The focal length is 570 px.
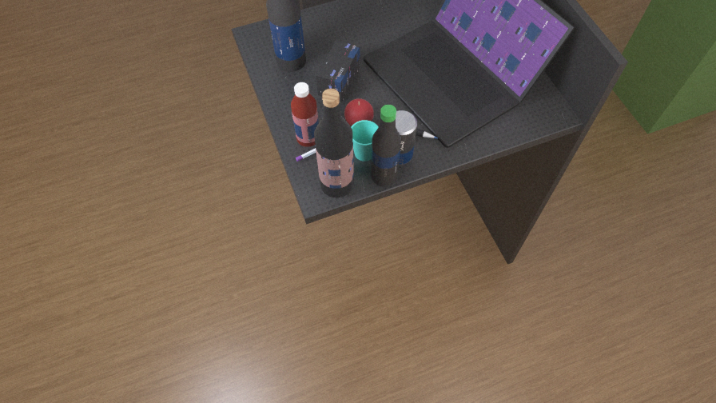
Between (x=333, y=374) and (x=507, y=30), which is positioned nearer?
(x=507, y=30)

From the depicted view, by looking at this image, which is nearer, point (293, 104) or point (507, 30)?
point (293, 104)

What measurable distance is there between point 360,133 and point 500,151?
0.33 meters

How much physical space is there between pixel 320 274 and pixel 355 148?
0.88m

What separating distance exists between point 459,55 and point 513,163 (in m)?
0.46

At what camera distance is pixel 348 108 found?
1.31 metres

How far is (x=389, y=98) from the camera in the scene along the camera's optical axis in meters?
1.39

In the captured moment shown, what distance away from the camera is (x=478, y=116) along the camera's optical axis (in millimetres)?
1349

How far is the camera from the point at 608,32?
2.63 metres

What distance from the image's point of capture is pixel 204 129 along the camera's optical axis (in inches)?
93.41

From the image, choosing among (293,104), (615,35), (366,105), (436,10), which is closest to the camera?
(293,104)

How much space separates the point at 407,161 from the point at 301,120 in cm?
25.8

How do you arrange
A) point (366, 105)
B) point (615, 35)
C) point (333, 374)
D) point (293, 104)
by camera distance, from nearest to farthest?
point (293, 104) → point (366, 105) → point (333, 374) → point (615, 35)

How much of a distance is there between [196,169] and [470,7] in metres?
1.31

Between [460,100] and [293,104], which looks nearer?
[293,104]

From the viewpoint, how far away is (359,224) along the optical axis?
2147 millimetres

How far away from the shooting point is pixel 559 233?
212.2 centimetres

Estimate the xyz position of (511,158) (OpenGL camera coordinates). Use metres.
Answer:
(0.478, 0.133, -1.759)

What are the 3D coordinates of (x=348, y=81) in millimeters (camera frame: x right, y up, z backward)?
(-24, 293, -1379)

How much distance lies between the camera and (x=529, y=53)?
1325mm

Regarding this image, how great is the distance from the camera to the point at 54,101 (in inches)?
96.44

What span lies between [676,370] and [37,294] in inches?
86.85

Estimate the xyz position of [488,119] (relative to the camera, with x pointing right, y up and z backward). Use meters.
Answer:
(0.310, 0.194, -1.344)
